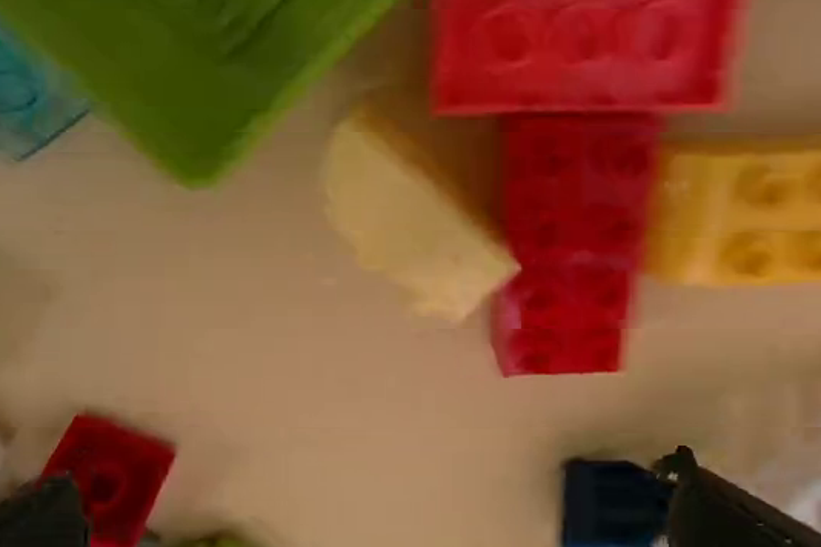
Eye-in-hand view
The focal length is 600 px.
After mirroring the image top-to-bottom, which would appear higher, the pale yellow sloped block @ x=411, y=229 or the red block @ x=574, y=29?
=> the pale yellow sloped block
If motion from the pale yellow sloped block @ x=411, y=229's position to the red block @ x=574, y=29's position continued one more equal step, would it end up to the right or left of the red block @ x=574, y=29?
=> right
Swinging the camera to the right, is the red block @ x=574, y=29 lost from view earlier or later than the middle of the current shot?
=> later
